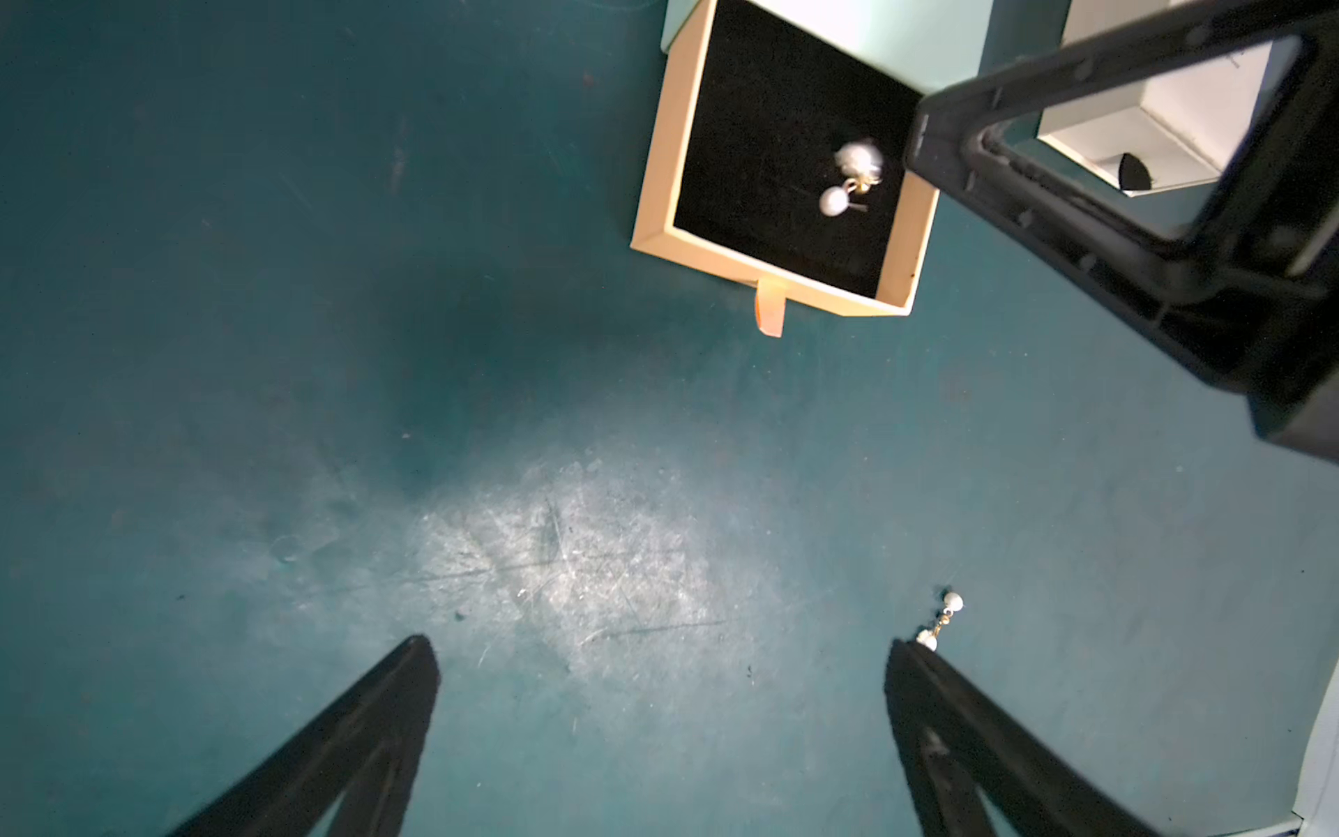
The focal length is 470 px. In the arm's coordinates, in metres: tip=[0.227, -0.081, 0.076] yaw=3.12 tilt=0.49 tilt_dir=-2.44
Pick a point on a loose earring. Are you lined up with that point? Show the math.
Loose earring: pixel (948, 612)
Going straight down, the gripper lands at: (590, 537)
Offset right in the image ≈ 0.175 m
Offset up in the image ≈ -0.063 m
Image right, in the arm's axes = (cos(yaw), sin(yaw)) = (cos(3.12), sin(3.12)) = (-1.000, 0.022)
Image up, in the arm's axes = (-sin(yaw), cos(yaw)) = (-0.022, -1.000)
Move = offset right · image right + offset up · image up = 0.175 · (-1.000, 0.022) + (-0.063) · (-0.022, -1.000) = (-0.174, 0.067) m
New position = tip + move = (0.227, -0.081) + (-0.174, 0.067) = (0.053, -0.014) m
Distance to move = √((-0.174)² + 0.067²) = 0.186 m
Lined up (within 0.02 m)? 0.186 ≥ 0.02, so no
